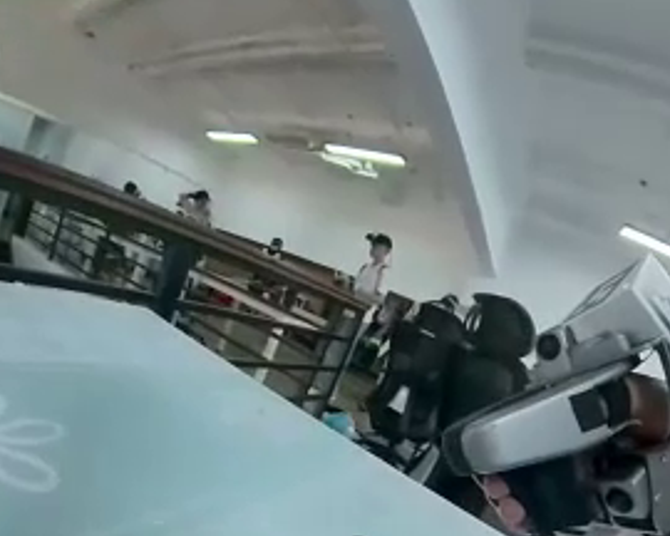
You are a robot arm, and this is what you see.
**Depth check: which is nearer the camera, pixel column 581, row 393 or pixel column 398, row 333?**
pixel column 581, row 393

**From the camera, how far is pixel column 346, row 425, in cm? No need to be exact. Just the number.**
196

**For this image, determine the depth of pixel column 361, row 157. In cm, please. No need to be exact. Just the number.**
517

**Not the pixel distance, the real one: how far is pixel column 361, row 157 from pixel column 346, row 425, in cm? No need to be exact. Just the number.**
399

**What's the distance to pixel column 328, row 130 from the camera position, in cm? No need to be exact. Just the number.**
530

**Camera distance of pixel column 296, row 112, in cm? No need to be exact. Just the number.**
520

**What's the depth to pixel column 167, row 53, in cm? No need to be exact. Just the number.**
463

